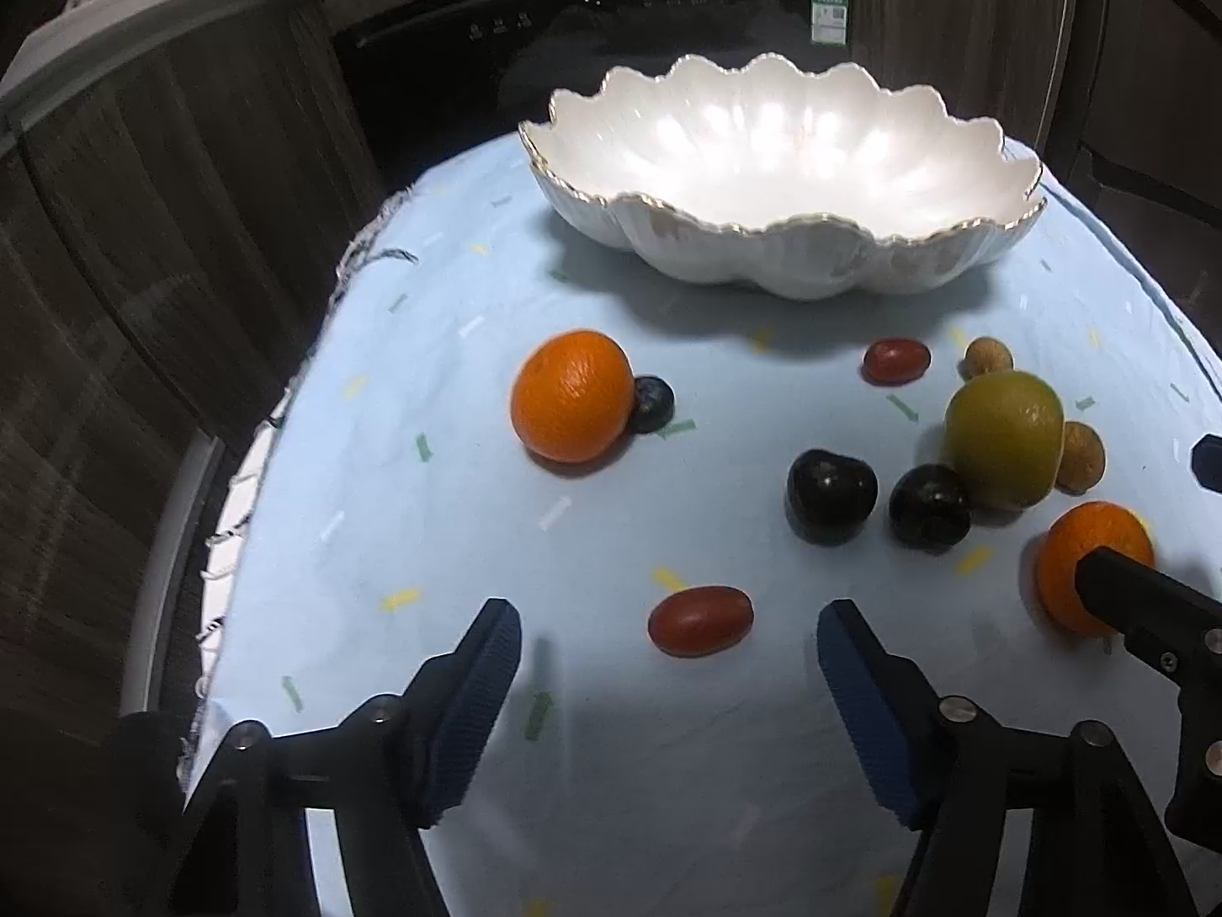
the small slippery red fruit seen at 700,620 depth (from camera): 136 millimetres
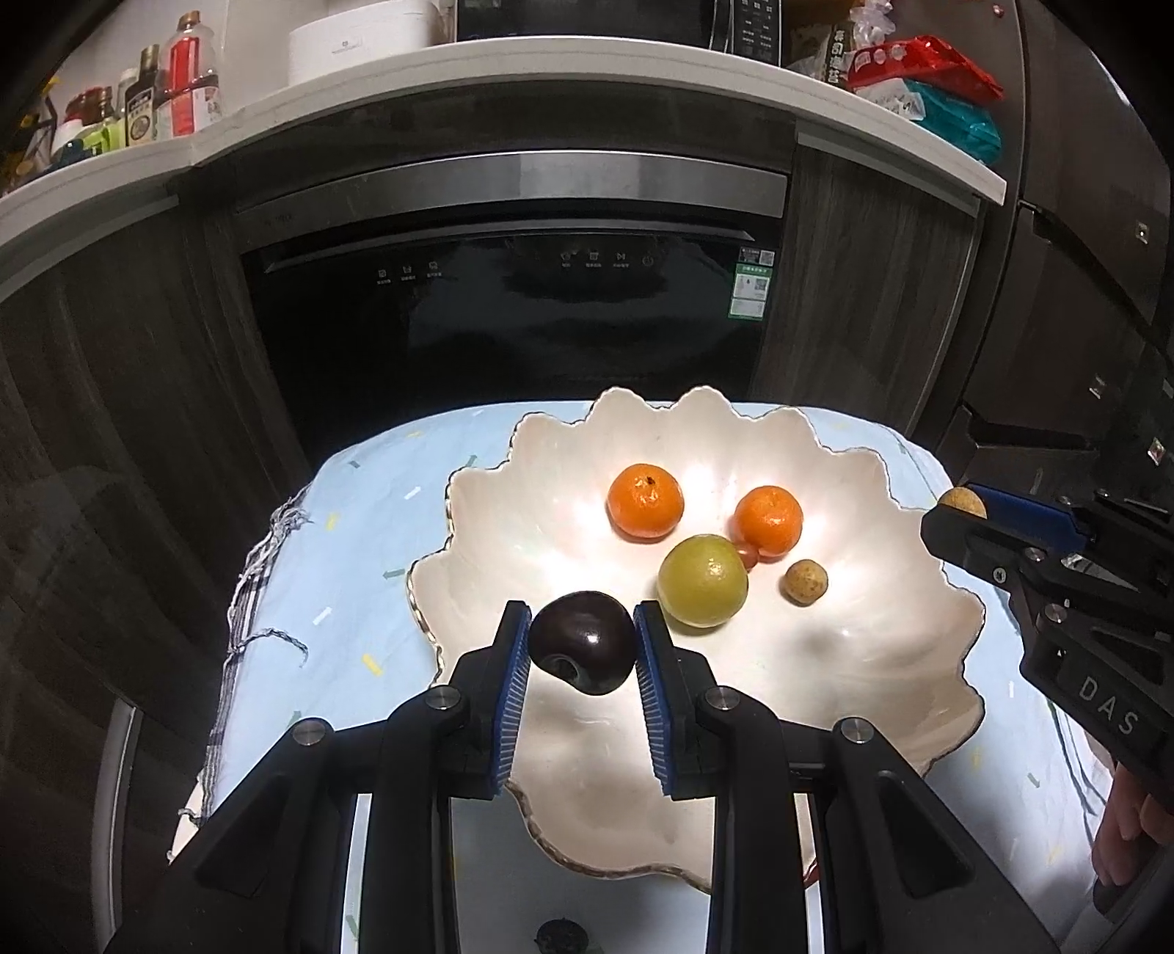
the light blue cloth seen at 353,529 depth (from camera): 280 millimetres
